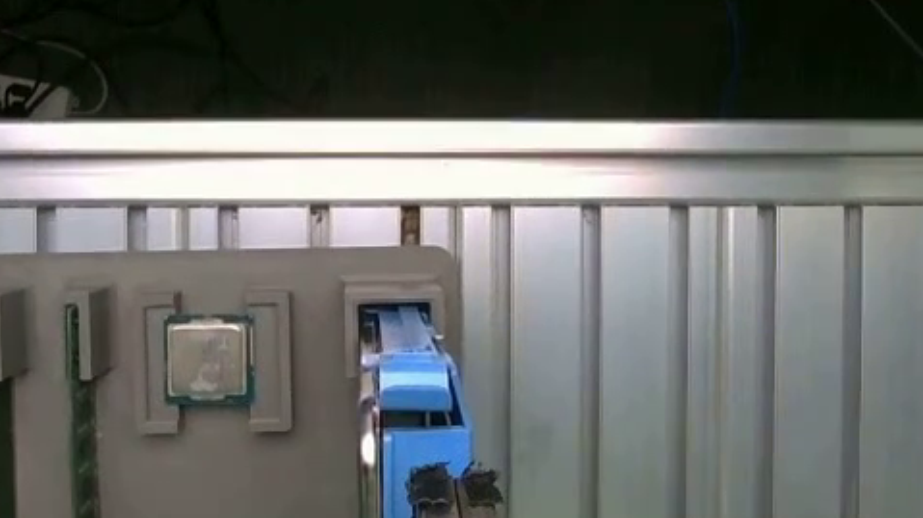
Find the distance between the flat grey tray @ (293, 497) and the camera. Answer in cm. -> 32.6
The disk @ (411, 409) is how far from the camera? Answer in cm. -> 18.5
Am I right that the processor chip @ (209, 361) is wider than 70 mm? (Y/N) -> N
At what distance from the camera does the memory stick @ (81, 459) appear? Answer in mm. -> 307
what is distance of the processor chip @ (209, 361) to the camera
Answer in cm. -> 31.3
